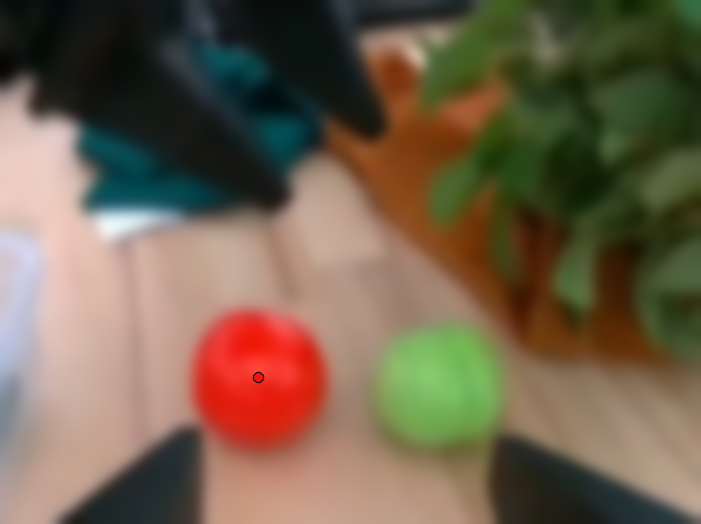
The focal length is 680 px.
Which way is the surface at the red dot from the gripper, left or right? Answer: left
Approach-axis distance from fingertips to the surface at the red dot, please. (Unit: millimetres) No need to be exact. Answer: 136
